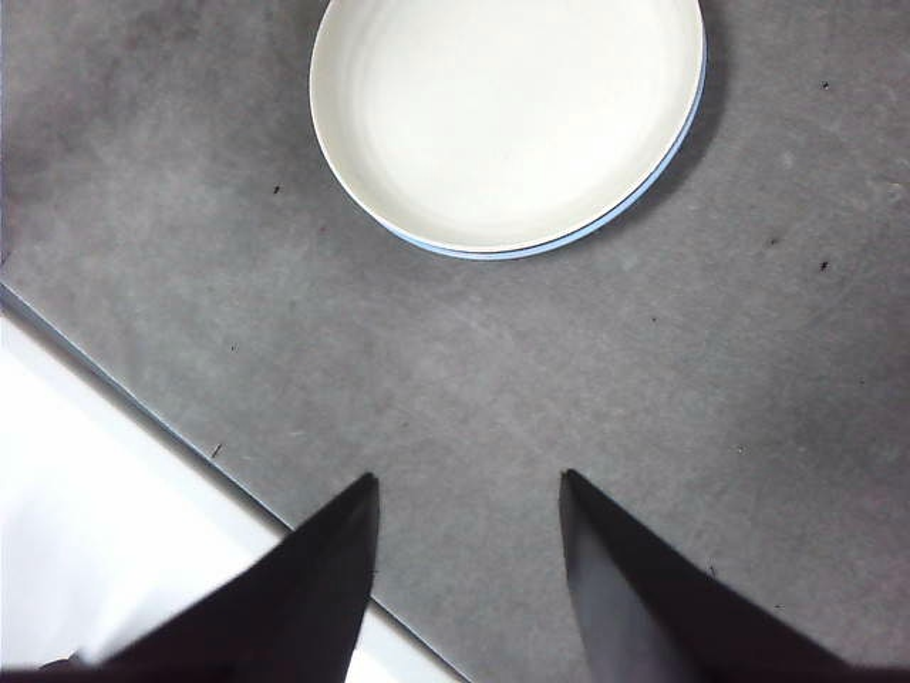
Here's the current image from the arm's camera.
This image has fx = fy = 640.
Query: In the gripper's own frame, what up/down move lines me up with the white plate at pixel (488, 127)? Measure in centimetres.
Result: Up by 5.3 cm
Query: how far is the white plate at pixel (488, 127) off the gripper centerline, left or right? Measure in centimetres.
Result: Right by 1.2 cm
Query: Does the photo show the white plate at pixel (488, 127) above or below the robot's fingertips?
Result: Above
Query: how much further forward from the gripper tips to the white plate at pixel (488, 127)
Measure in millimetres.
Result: 265 mm
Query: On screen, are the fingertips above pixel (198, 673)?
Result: Yes
